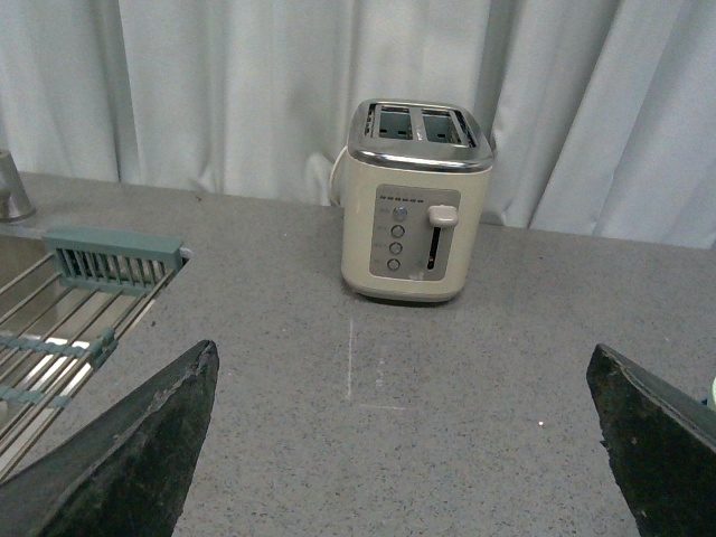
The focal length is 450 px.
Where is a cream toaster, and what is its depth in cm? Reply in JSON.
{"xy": [418, 162], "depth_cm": 42.9}
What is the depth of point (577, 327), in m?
0.520
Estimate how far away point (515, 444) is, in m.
0.379
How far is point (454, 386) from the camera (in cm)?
43.1
